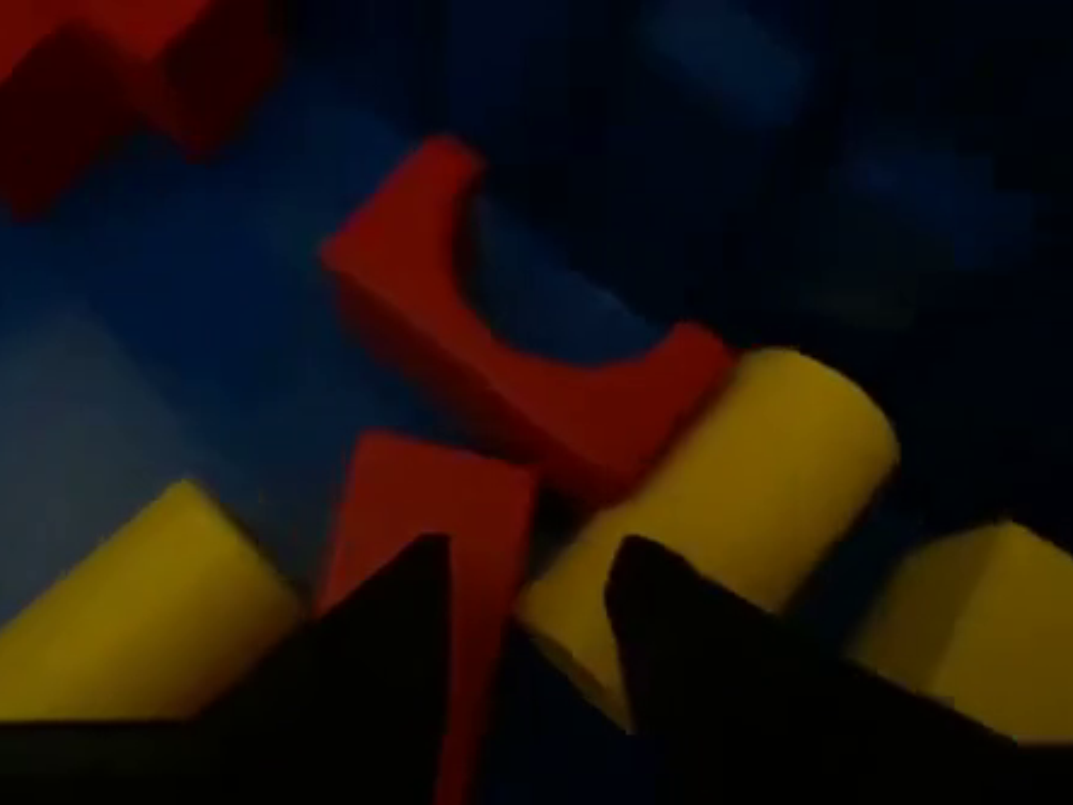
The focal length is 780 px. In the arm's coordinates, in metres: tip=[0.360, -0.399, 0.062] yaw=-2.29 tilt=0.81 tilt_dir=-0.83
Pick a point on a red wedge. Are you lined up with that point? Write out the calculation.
Red wedge: pixel (448, 513)
Where the gripper would land if it went straight down: (537, 570)
Offset right in the picture ≈ -0.013 m
Offset up in the picture ≈ 0.007 m
Picture right, in the arm's axes = (cos(yaw), sin(yaw)) = (cos(-2.29), sin(-2.29)) = (-0.659, -0.752)
Picture up, in the arm's axes = (-sin(yaw), cos(yaw)) = (0.752, -0.659)
Move = offset right · picture right + offset up · picture up = -0.013 · (-0.659, -0.752) + 0.007 · (0.752, -0.659) = (0.014, 0.005) m
Goal = tip + move = (0.360, -0.399) + (0.014, 0.005) = (0.374, -0.394) m
Length of the move = √(0.014² + 0.005²) = 0.015 m
Lined up (within 0.02 m)? 0.015 < 0.02, so yes
